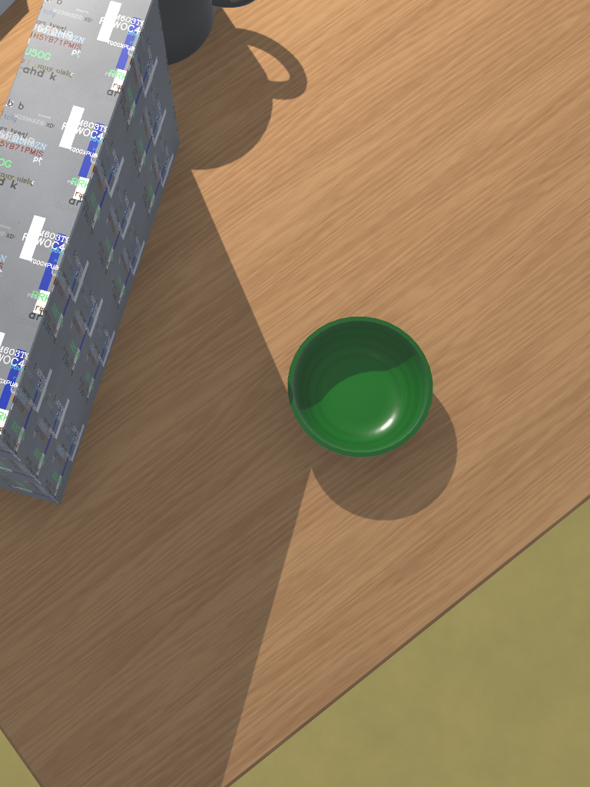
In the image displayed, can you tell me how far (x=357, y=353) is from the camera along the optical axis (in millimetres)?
878

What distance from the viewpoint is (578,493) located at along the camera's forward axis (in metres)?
0.863

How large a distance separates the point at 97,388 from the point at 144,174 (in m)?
0.143

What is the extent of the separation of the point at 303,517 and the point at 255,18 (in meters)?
0.360

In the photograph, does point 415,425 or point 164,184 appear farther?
point 164,184

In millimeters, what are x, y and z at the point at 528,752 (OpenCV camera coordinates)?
(259, 399, 1478)

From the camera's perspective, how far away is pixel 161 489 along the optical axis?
33.82 inches

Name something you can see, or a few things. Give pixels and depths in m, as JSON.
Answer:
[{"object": "bowl", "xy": [359, 386], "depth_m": 0.875}]

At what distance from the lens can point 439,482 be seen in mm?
863

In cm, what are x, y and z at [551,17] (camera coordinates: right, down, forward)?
(18.3, -26.8, 95.1)

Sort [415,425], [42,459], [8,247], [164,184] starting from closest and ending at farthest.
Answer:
1. [8,247]
2. [42,459]
3. [415,425]
4. [164,184]

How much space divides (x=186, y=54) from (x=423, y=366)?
28.2cm

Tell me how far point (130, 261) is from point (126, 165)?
99 mm

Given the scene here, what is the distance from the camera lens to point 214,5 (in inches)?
36.33

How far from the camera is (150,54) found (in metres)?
0.762

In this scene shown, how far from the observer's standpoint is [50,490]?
0.814 metres

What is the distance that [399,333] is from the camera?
33.78 inches

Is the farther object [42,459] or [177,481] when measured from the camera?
[177,481]
